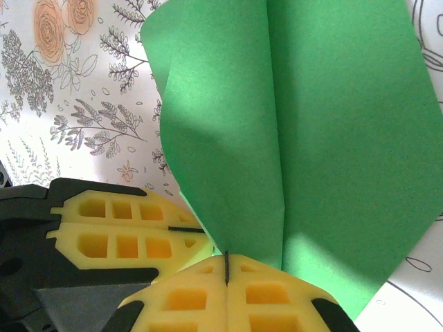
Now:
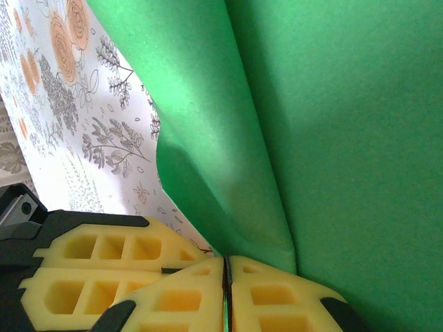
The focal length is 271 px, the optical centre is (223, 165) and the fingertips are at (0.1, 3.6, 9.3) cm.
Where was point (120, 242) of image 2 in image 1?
[127, 206]
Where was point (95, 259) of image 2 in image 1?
[110, 218]
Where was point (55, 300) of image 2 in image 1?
[86, 247]
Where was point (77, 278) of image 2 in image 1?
[100, 232]
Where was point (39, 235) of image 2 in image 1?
[49, 196]
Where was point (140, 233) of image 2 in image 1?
[141, 200]
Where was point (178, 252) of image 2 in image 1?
[177, 216]
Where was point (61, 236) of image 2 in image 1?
[71, 198]
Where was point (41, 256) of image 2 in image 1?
[58, 213]
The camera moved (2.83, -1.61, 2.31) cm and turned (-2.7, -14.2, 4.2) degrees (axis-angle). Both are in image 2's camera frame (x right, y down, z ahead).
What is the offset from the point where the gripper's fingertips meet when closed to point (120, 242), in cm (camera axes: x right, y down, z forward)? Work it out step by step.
Same point in image 1: (127, 206)
Lens distortion: small
Without the rotation = (127, 206) rotated by (2.7, 14.2, -4.2) degrees = (201, 195)
Parallax in x = 201 - 120 = 81 px
Pixels from centre = 201 - 223 = -22 px
Depth = (focal length * move right - pixels from centre * move ahead) / parallax = (271 * 2.83 - (-22) * 2.31) / 81 = (766.93 - (-50.82)) / 81 = 817.75 / 81 = 10.1 cm
Right of the camera = (x - centre x) * depth / focal length = (120 - 223) * 10.1 / 271 = -3.8 cm
Down from the camera = (y - centre y) * depth / focal length = (242 - 165) * 10.1 / 271 = 2.9 cm
From the fingertips = (right, down, depth) - fingertips = (-3.8, 2.9, 10.1) - (0.1, 3.6, 9.3) = (-3.9, -0.7, 0.8) cm
Between the fingers? maybe
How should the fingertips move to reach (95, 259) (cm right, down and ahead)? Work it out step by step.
Same point in image 1: (110, 218)
Lens distortion: small
Without the rotation = (110, 218) rotated by (2.7, 14.2, -4.2) degrees = (187, 207)
Parallax in x = 187 - 95 = 92 px
Pixels from centre = 187 - 223 = -36 px
Depth = (focal length * move right - pixels from centre * move ahead) / parallax = (271 * 2.83 - (-36) * 2.31) / 92 = (766.93 - (-83.16)) / 92 = 850.09 / 92 = 9.2 cm
Right of the camera = (x - centre x) * depth / focal length = (95 - 223) * 9.2 / 271 = -4.3 cm
Down from the camera = (y - centre y) * depth / focal length = (259 - 165) * 9.2 / 271 = 3.2 cm
From the fingertips = (right, down, depth) - fingertips = (-4.3, 3.2, 9.2) - (0.1, 3.6, 9.3) = (-4.4, -0.4, -0.1) cm
Between the fingers? maybe
